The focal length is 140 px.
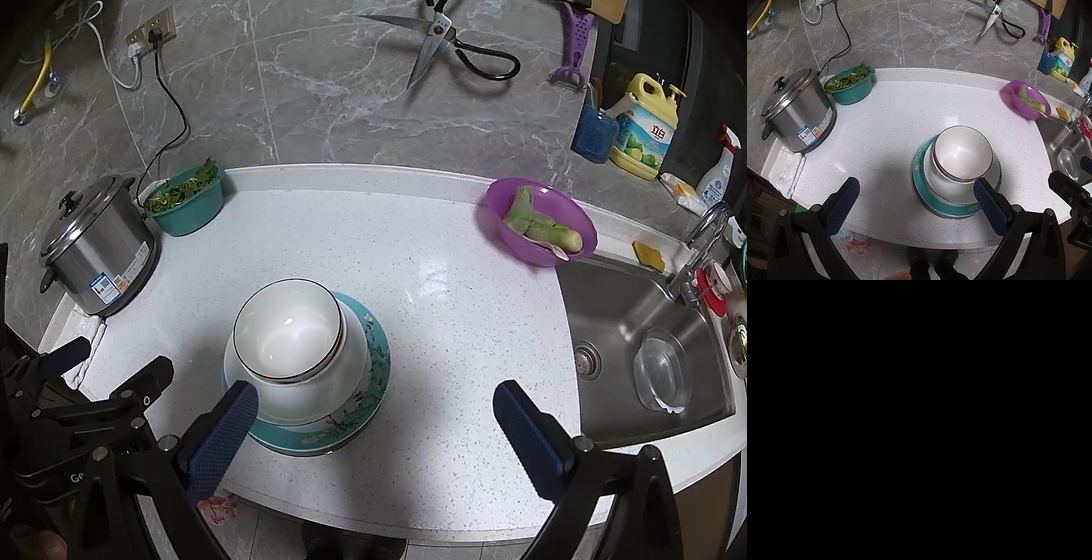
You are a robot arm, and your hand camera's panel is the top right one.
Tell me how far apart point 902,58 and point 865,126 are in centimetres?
30.8

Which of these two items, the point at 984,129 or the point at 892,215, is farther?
the point at 984,129

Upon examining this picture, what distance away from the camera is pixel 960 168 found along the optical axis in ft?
0.884

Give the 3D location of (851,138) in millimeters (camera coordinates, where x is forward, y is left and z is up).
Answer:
(385, 206, 5)

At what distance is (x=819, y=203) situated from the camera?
26.6 centimetres

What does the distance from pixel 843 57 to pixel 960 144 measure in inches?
23.49

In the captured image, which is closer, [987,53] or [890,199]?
[890,199]

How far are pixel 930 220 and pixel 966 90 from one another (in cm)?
47.6

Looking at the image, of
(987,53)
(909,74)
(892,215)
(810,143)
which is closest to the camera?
(892,215)

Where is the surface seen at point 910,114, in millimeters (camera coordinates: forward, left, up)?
(432, 27, 80)

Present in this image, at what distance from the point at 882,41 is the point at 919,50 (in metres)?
0.150

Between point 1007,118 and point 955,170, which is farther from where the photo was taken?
point 1007,118

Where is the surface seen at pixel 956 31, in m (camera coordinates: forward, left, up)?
(0.357, -0.132, 0.377)

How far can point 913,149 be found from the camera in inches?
14.15

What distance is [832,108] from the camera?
408 mm

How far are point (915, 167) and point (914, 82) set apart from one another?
39.4 centimetres

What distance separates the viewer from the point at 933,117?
0.422 m

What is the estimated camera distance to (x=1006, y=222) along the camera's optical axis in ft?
0.183

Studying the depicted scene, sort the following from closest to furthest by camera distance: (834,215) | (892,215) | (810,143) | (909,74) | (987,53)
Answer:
(834,215)
(892,215)
(810,143)
(987,53)
(909,74)

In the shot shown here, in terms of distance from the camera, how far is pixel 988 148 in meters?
0.241

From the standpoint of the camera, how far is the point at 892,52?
1.494 ft

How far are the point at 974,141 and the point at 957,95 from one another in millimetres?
278

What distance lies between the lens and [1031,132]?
384mm
